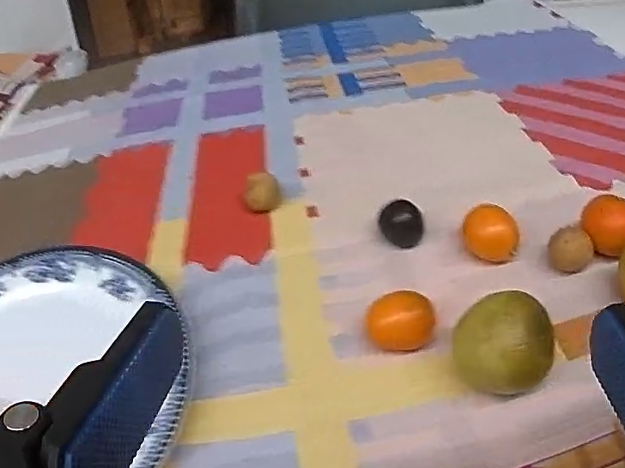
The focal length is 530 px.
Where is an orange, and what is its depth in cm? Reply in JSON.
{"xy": [399, 320], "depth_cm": 24.7}
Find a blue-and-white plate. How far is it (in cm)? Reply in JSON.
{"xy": [8, 335], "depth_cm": 25.3}
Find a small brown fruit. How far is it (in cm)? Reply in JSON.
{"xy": [571, 246], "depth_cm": 28.6}
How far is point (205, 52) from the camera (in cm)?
63.7
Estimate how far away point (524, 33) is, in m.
0.642
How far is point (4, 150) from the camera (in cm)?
46.0
